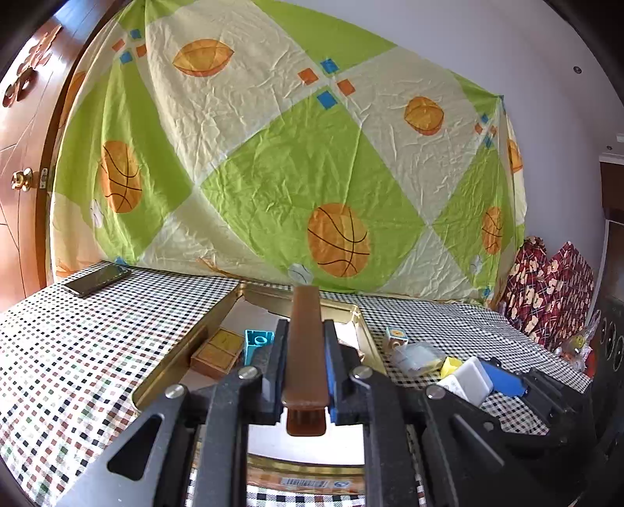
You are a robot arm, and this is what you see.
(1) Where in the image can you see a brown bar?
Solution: 305,343
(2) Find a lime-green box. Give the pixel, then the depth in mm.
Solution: No lime-green box in view.
